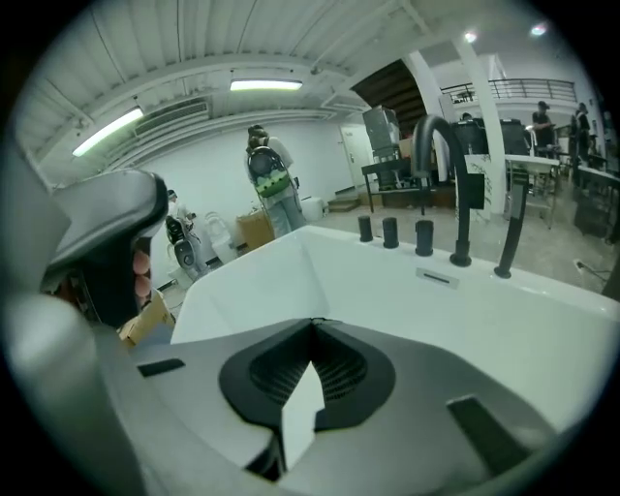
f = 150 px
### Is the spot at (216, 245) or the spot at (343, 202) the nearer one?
the spot at (216, 245)

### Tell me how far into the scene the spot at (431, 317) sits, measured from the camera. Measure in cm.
31 cm

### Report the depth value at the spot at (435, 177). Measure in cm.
202 cm

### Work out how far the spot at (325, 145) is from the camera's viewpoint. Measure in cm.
363 cm

